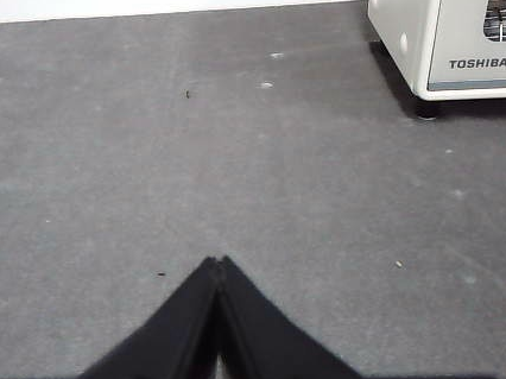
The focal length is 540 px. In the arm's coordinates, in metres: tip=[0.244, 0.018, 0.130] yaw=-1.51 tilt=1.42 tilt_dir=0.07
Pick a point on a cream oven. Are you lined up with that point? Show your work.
Cream oven: pixel (478, 4)
Where the gripper would land if it went straight down: below the picture
Offset right in the picture ≈ 0.179 m
Offset up in the picture ≈ 0.285 m
Picture right, in the arm's axes = (cos(yaw), sin(yaw)) = (cos(-1.51), sin(-1.51)) = (0.061, -0.998)
Picture up, in the arm's axes = (-sin(yaw), cos(yaw)) = (0.998, 0.061)
Move = offset right × picture right + offset up × picture up = 0.179 × (0.061, -0.998) + 0.285 × (0.998, 0.061) = (0.295, -0.161) m
Goal = tip + move = (0.244, 0.018) + (0.295, -0.161) = (0.539, -0.143) m
Distance to move = √(0.295² + (-0.161)²) = 0.336 m
Lined up (within 0.02 m)? 0.336 ≥ 0.02, so no
